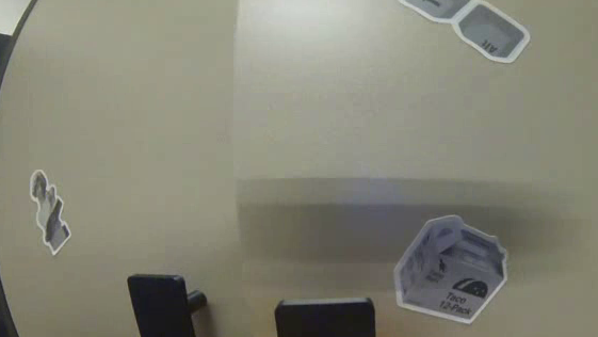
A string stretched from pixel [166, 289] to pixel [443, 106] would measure 0.178 m.
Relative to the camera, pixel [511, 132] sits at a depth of 0.147 m.
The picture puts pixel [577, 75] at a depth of 0.142 m.
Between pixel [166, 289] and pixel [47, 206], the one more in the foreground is pixel [166, 289].
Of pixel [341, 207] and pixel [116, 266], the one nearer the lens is pixel [341, 207].
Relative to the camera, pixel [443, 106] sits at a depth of 0.155 m.
